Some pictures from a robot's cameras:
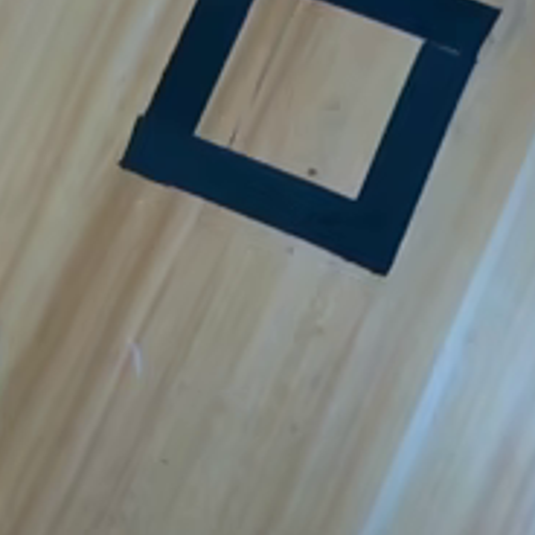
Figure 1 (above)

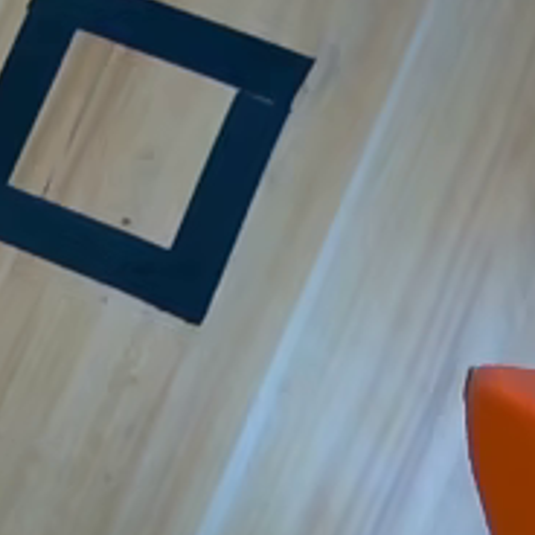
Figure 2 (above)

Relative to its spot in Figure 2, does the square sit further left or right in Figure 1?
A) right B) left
A) right
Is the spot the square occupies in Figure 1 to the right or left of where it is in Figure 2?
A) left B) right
B) right
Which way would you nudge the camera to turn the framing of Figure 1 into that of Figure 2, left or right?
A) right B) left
A) right
